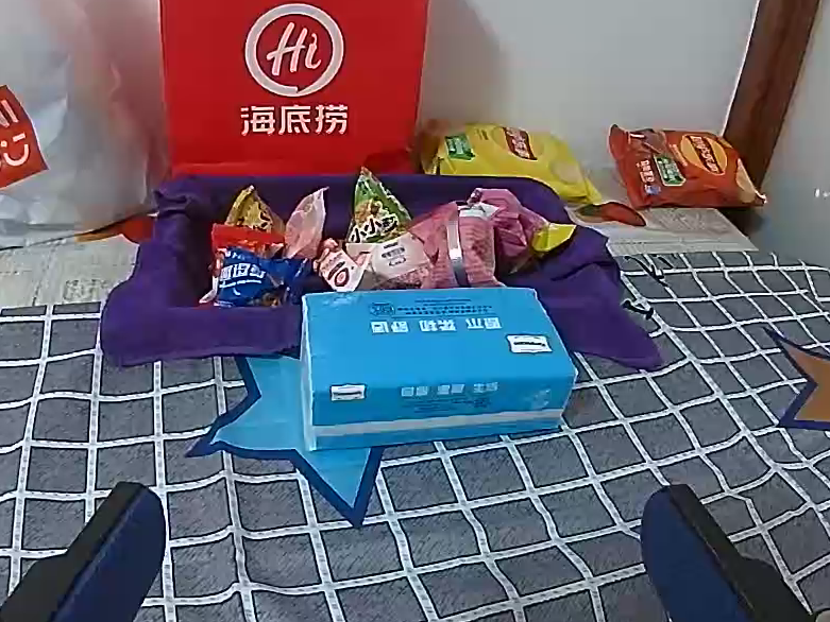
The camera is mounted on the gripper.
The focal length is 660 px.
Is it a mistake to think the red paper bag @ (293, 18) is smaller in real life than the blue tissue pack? yes
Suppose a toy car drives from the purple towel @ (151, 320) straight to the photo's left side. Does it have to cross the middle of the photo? no
